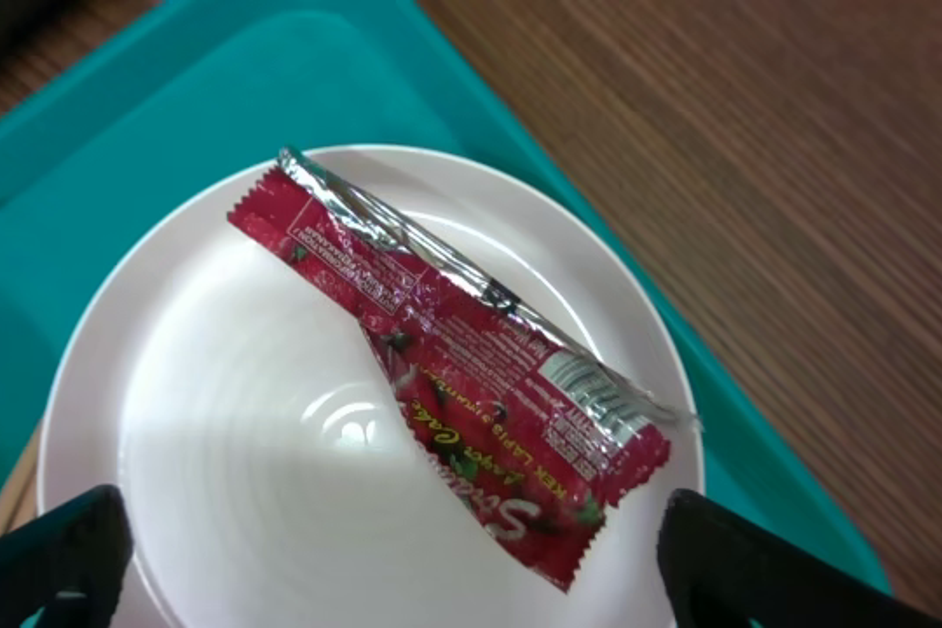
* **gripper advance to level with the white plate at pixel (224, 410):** 7.8 cm
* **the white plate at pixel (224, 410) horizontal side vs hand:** left
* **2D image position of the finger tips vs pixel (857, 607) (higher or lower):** higher
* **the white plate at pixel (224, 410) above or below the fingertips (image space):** above
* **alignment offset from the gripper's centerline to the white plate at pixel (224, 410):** 5.3 cm to the left; 3.2 cm down
